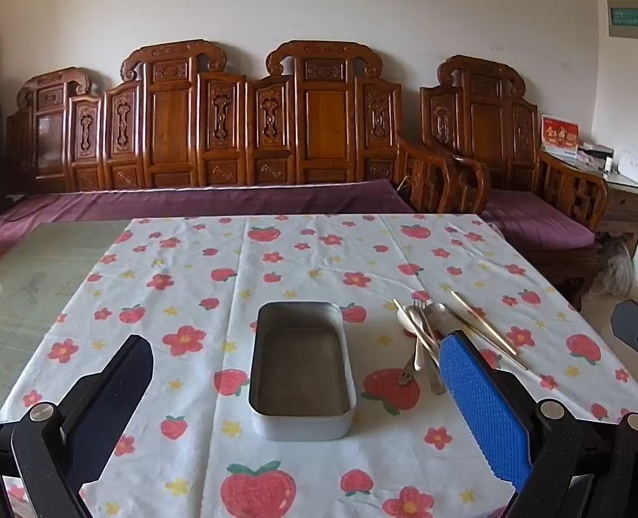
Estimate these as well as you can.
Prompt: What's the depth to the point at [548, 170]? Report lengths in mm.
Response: 1494 millimeters

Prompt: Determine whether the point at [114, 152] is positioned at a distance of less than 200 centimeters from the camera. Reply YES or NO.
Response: YES

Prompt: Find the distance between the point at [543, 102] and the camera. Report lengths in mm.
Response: 1549 millimeters

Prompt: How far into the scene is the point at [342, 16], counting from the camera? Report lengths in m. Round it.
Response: 1.34 meters

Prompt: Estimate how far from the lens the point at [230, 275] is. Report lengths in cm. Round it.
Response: 69 centimeters

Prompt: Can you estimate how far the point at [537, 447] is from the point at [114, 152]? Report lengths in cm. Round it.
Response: 178 centimeters

